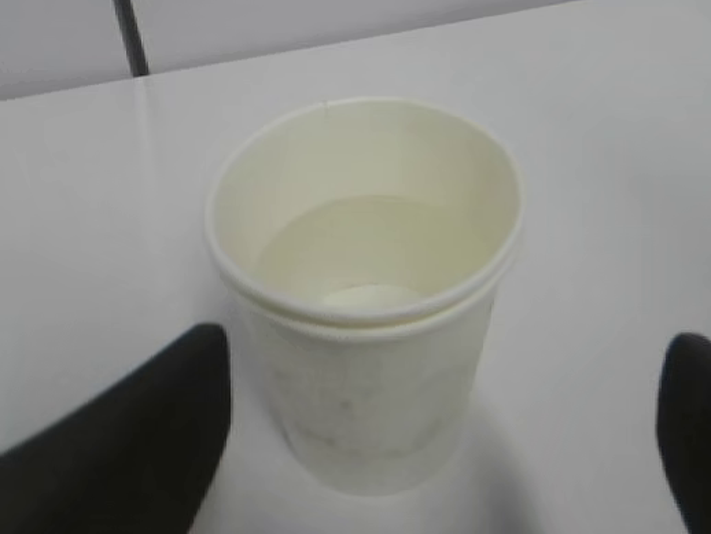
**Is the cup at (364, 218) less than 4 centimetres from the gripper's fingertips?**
nope

